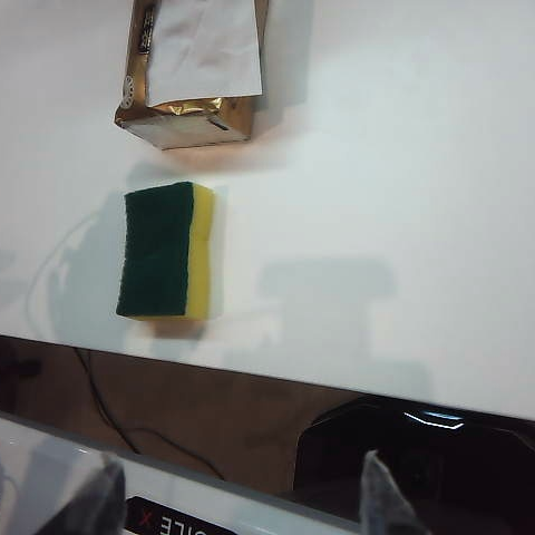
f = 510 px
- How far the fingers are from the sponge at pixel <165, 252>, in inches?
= 12.1
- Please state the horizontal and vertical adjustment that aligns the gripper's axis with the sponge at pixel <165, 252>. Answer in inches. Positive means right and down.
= (-3.7, 4.4)
